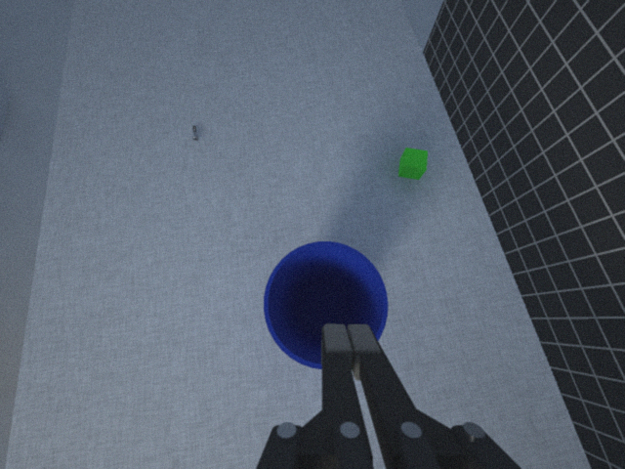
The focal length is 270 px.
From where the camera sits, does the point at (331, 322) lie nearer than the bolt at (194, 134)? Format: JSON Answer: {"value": true}
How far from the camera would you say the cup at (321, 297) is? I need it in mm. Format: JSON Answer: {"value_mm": 279}
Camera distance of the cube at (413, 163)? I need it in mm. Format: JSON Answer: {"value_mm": 303}
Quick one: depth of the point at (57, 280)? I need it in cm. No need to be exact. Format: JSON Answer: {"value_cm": 29}
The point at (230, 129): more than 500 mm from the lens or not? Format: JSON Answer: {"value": false}
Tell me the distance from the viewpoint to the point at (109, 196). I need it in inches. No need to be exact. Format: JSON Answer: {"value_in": 13}
